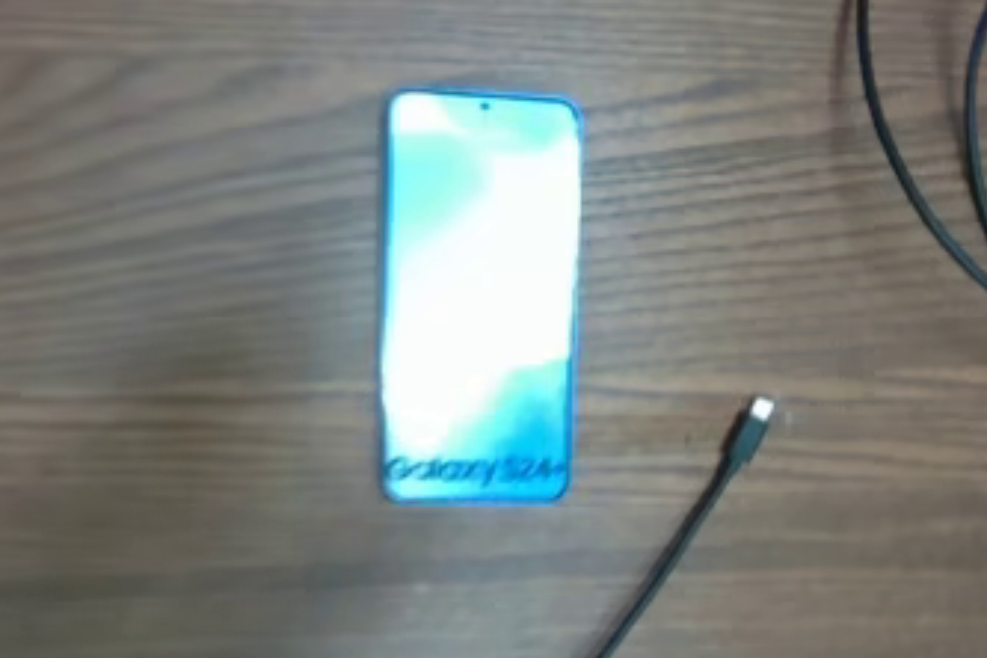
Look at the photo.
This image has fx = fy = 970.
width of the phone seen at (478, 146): 76 mm
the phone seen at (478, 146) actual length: 159 mm
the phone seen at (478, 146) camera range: 369 mm
